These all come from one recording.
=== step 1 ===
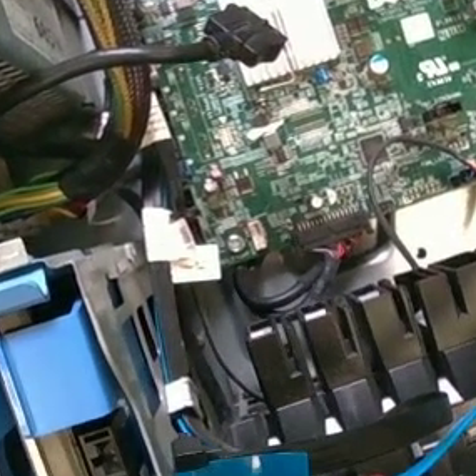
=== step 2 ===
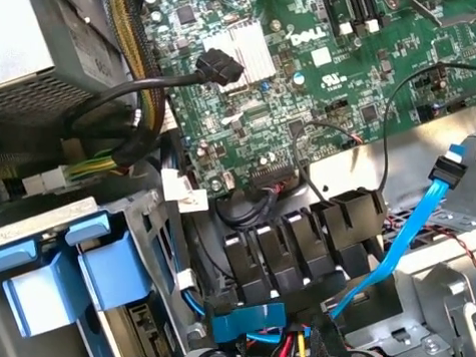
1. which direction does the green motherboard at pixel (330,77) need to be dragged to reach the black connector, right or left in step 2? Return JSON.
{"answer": "left"}
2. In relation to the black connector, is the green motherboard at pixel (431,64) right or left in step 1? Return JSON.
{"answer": "right"}
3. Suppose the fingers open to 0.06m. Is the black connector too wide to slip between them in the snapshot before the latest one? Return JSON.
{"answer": false}
